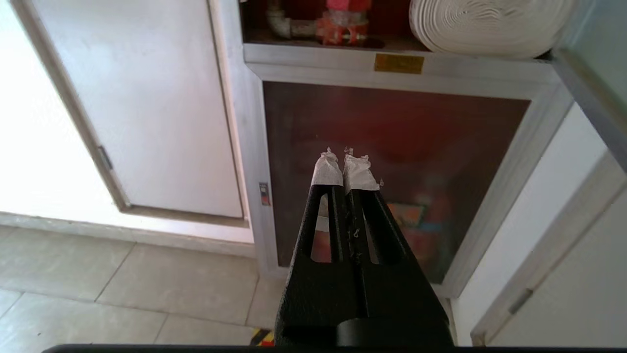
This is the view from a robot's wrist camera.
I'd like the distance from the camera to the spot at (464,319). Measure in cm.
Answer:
roughly 102.9cm
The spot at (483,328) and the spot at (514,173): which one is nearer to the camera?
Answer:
the spot at (514,173)
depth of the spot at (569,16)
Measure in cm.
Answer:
roughly 54.7cm
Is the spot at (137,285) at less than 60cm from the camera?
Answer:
no
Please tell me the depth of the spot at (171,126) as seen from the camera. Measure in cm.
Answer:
roughly 106.7cm
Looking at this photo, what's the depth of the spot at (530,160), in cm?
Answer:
roughly 70.3cm
